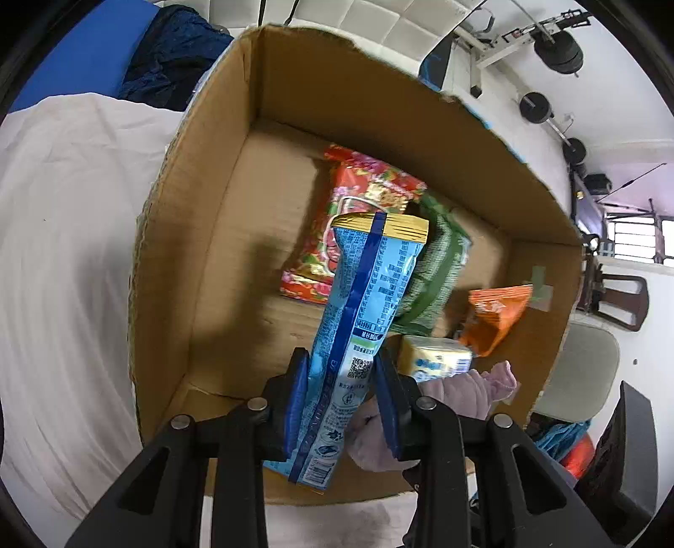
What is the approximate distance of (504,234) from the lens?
268mm

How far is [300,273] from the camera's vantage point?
0.18 m

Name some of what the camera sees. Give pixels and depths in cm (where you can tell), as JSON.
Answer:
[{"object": "light blue snack bag", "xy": [366, 295], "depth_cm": 10.3}, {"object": "blue cushion", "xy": [97, 55]}, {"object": "open cardboard box", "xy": [294, 105], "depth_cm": 14.7}, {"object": "white sheet", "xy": [63, 252]}, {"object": "chair", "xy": [581, 371]}]

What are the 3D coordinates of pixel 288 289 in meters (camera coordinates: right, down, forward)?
(-0.036, 0.003, 0.184)

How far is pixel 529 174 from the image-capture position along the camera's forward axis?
0.13 m

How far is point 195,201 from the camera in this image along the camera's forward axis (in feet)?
0.39

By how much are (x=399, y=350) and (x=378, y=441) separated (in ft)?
0.39

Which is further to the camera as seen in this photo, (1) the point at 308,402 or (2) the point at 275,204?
(2) the point at 275,204

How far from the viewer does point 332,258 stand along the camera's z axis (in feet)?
0.60

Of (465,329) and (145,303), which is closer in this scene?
(145,303)

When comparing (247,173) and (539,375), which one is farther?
(539,375)

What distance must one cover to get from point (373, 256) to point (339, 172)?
0.323ft

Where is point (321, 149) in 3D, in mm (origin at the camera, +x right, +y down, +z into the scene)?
(-14, -112, 191)

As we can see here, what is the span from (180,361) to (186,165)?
0.14m

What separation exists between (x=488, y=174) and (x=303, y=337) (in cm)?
20.1

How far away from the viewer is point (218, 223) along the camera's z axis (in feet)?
0.58

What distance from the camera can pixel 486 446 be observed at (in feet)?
0.20

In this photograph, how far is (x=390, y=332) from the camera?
23.0cm
